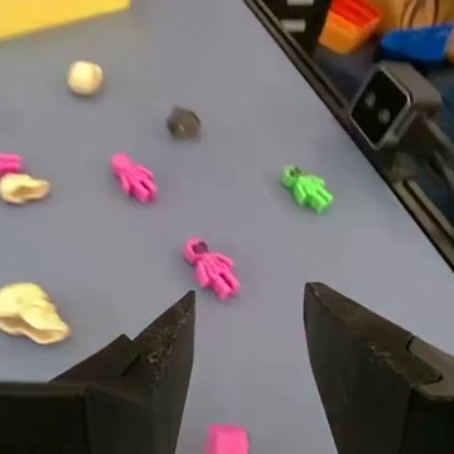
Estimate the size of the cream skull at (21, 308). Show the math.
True size ≈ 3.0 cm
Edges: (5, 286), (45, 343)
Size in the image = √((45 - 5)² + (343 - 286)²) = 70 px
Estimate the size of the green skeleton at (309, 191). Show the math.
True size ≈ 3.4 cm
Edges: (281, 178), (330, 201)
Size in the image = √((330 - 281)² + (201 - 178)²) = 54 px
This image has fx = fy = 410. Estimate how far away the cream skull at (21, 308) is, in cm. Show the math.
Depth = focal length × true size / size in the image = 410 × 3.0 / 70 = 17.6 cm
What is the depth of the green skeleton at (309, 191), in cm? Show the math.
Depth = focal length × true size / size in the image = 410 × 3.4 / 54 = 25.8 cm
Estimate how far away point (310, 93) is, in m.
0.34
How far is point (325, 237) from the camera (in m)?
0.24
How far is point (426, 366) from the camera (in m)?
0.06
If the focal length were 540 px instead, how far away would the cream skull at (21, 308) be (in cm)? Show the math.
Depth = focal length × true size / size in the image = 540 × 3.0 / 70 = 23.1 cm
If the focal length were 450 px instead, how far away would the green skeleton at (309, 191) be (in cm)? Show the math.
Depth = focal length × true size / size in the image = 450 × 3.4 / 54 = 28.3 cm
